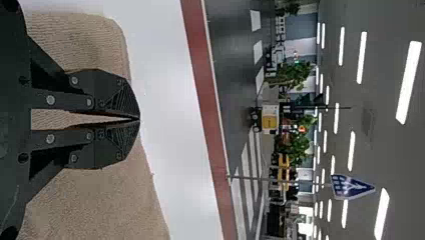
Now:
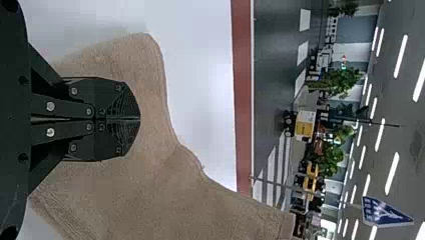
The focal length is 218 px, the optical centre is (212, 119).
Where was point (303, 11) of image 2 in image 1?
[252, 12]
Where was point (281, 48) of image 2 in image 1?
[237, 48]
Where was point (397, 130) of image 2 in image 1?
[349, 111]
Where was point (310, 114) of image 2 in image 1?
[273, 108]
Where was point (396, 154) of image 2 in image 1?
[352, 133]
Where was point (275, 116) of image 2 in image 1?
[241, 114]
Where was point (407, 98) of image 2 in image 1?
[352, 82]
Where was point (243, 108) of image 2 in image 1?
[209, 109]
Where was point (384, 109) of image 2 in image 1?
[336, 95]
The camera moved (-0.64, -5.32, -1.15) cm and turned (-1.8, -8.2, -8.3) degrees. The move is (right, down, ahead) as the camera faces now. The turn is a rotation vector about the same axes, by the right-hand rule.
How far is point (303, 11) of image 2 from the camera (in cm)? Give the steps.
Same point in image 1: (252, 12)
Lens distortion: small
Without the rotation = (252, 12) rotated by (1.8, 8.2, 8.3) degrees = (303, 8)
Shift in y = 8 - 11 = -3 px, too small to triangulate
Estimated depth ~ 584.1 cm
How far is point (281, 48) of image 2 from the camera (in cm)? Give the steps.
Same point in image 1: (237, 48)
Lens distortion: small
Without the rotation = (237, 48) rotated by (1.8, 8.2, 8.3) degrees = (281, 45)
Shift in y = 45 - 48 = -3 px, too small to triangulate
Estimated depth ~ 434.3 cm
